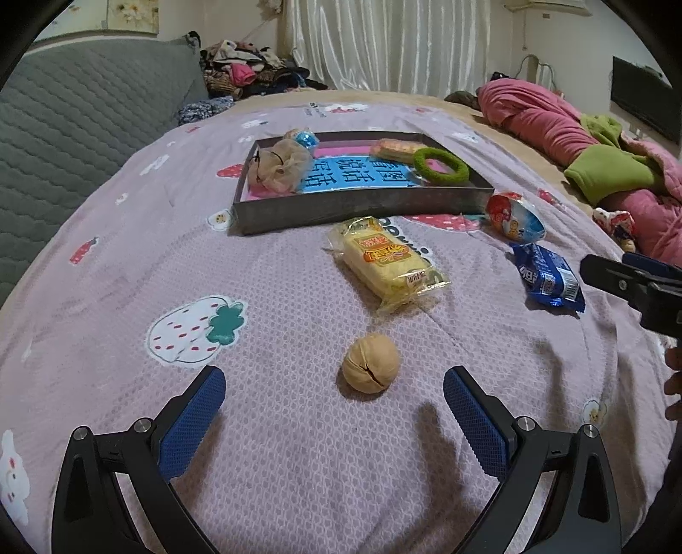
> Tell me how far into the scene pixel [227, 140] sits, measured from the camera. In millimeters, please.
About 461 mm.
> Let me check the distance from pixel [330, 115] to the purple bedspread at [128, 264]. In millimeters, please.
Estimated: 599 mm.
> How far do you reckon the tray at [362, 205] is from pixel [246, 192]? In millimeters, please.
They're about 137 mm apart.
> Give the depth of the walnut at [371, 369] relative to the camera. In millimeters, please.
Around 129 mm.
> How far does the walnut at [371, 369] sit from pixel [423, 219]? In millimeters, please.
My estimate is 196 mm.
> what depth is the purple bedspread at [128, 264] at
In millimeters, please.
Roughly 210 mm from the viewpoint.
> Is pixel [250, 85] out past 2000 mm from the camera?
no
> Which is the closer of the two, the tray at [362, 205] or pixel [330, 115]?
The nearer one is the tray at [362, 205].
